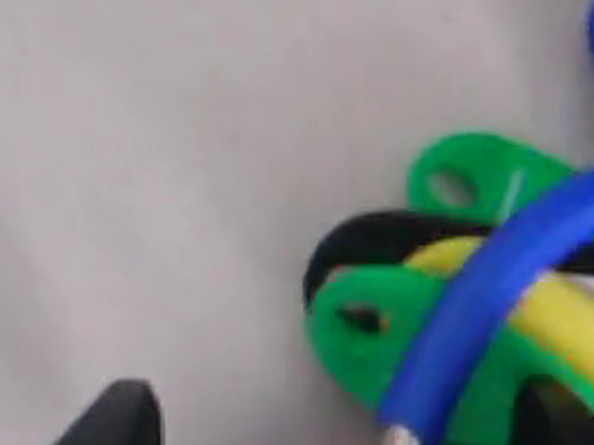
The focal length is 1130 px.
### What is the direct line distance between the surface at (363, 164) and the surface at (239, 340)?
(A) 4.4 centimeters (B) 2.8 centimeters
B

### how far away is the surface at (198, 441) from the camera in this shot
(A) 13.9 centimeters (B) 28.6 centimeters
A

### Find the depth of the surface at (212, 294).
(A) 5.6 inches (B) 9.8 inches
A

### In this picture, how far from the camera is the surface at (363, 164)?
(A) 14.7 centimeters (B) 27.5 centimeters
A

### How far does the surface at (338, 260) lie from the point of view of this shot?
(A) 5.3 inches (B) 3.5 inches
A

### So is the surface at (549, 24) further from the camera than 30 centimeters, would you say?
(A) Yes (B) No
B

